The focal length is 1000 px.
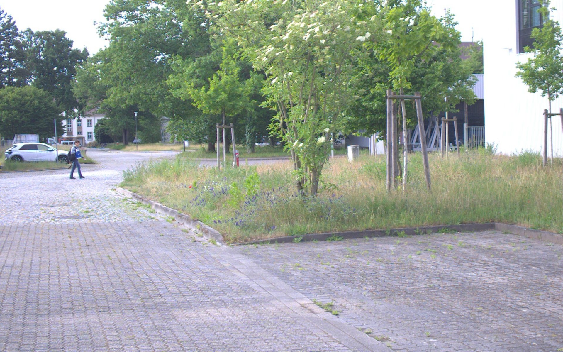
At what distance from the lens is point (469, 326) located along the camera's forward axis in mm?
8655

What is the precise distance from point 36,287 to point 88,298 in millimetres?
1119

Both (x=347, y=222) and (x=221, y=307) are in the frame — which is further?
(x=347, y=222)

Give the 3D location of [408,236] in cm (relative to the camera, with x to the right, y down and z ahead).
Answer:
(193, 95, 1503)

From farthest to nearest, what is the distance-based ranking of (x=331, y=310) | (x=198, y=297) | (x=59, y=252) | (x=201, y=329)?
(x=59, y=252)
(x=198, y=297)
(x=331, y=310)
(x=201, y=329)

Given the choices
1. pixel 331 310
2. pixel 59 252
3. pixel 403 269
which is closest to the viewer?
pixel 331 310

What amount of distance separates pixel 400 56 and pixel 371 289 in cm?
806

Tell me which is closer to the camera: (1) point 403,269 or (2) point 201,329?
(2) point 201,329

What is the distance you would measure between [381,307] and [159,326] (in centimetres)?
221

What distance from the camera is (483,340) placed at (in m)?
8.08

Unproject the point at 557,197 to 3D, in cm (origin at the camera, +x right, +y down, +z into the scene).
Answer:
(429, 38, 1549)

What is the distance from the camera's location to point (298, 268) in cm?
1245

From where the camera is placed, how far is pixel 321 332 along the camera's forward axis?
865 centimetres

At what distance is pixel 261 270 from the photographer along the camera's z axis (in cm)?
1245

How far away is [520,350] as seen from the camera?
765cm

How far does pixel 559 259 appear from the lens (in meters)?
12.2

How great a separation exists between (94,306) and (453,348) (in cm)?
384

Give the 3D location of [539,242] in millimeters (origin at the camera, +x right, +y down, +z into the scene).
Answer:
(3651, 973, 14107)

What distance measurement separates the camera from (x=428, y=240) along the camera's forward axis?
15.0 m

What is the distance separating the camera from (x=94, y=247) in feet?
49.8

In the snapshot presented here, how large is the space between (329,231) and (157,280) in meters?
4.00

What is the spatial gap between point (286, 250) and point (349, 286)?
325cm

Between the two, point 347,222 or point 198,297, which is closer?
point 198,297
